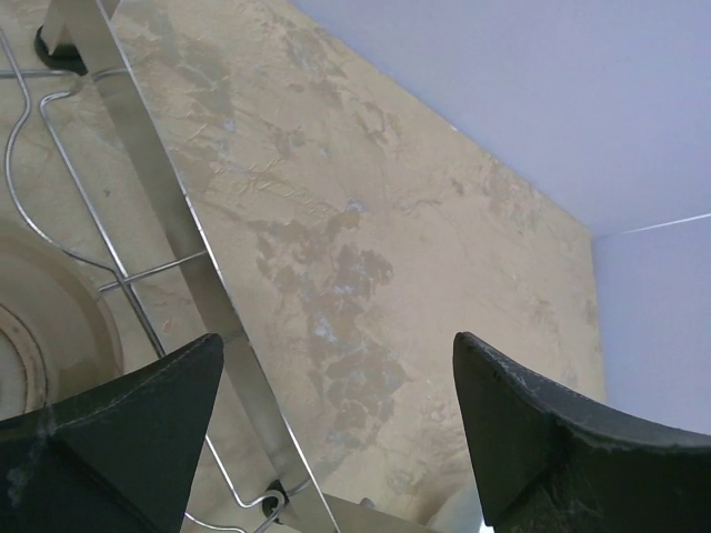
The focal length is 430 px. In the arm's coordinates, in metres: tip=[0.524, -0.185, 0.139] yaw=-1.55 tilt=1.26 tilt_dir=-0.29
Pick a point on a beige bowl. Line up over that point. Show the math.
Beige bowl: pixel (60, 344)
Where the gripper would land: (191, 365)
Gap right in the image ≈ -0.061 m
Gap up in the image ≈ 0.005 m
Image right, in the arm's axes = (cos(yaw), sin(yaw)) = (cos(-1.55), sin(-1.55)) = (0.021, -1.000)
Image up, in the arm's axes = (-sin(yaw), cos(yaw)) = (1.000, 0.021)
Move = gap right · image right + gap up · image up = -0.061 · (0.021, -1.000) + 0.005 · (1.000, 0.021) = (0.004, 0.061) m
New position = tip + move = (0.524, -0.185) + (0.004, 0.061) = (0.528, -0.124) m
Distance to move = √(0.004² + 0.061²) = 0.061 m
Already lined up (within 0.02 m)? 0.061 ≥ 0.02, so no
